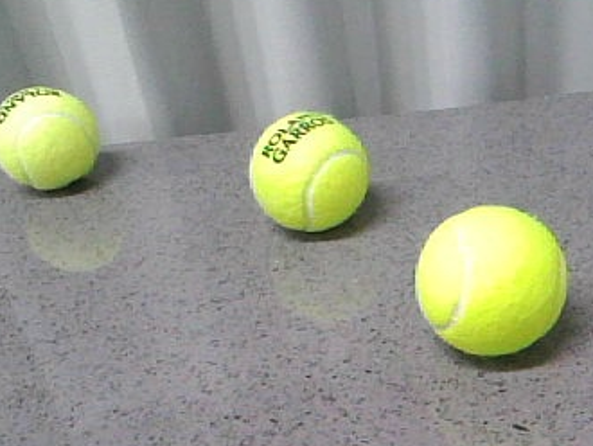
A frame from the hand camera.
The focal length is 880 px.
Q: In this photo, which edge of the Wilson tennis ball at 311,162 faces toward the plain yellow-green ball at 491,267: right or left?
A: Right.
Q: If the plain yellow-green ball at 491,267 must end up exactly halfway across the photo, which way does it travel, left or right?
A: Left.
